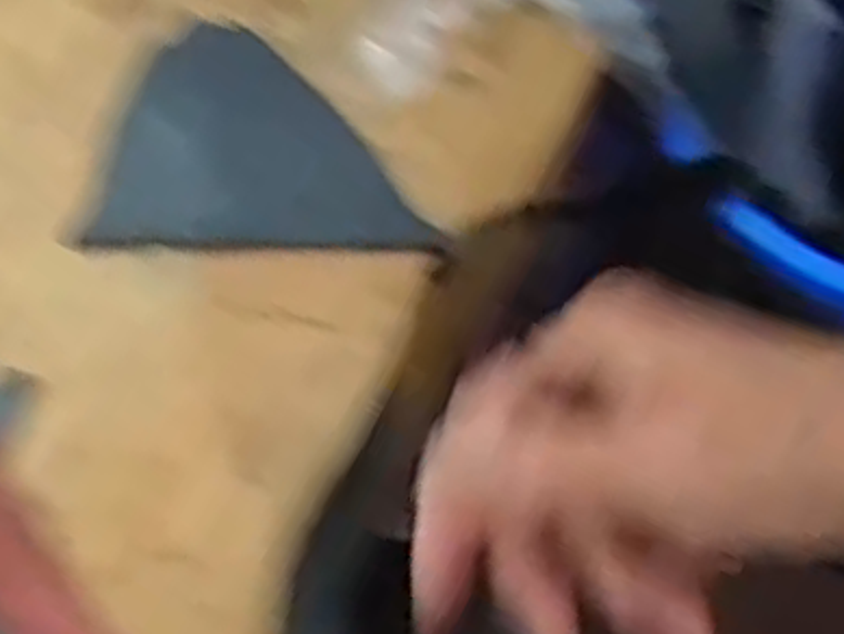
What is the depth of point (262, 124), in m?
0.47
